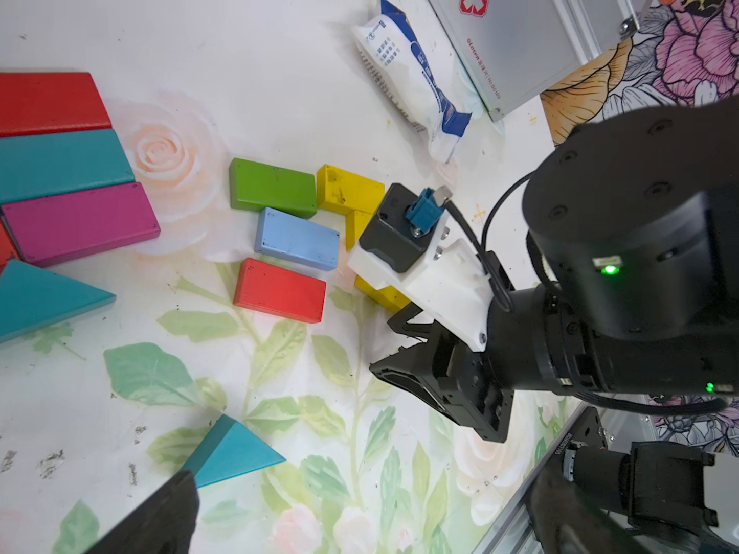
* **tool tip to the teal triangle (m):** 0.170
